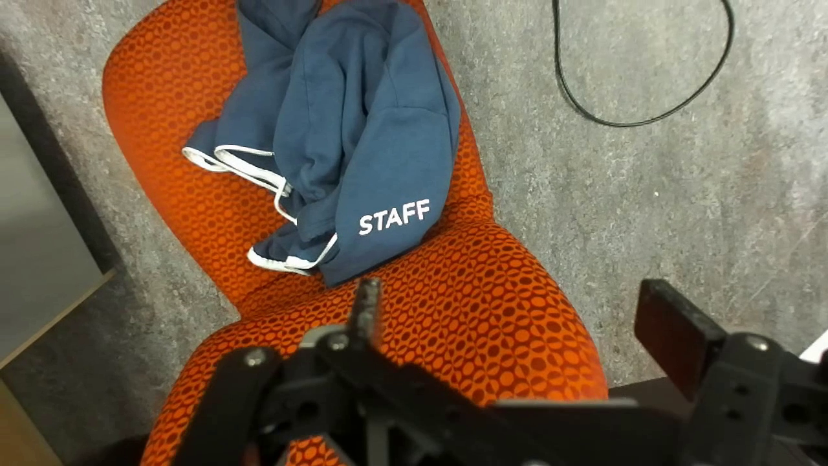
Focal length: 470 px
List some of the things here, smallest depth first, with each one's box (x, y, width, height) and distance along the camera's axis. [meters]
orange patterned chair: [103, 0, 504, 466]; 0.488 m
navy blue jacket: [188, 0, 272, 285]; 0.625 m
grey wooden furniture panel: [0, 98, 105, 269]; 1.050 m

